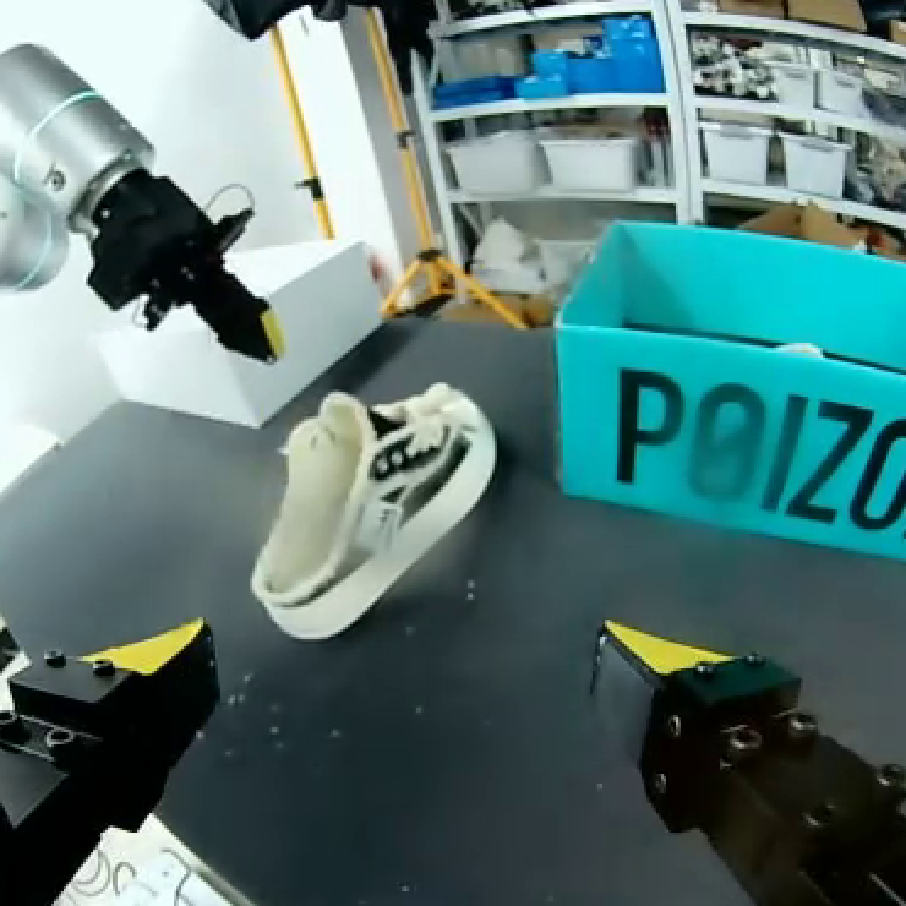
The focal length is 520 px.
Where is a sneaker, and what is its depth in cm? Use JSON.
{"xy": [383, 478], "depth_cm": 36.7}
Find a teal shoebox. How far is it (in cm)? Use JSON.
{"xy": [774, 459], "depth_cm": 29.2}
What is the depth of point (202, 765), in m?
0.286
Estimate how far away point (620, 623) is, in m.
0.313
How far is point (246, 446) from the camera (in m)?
0.593
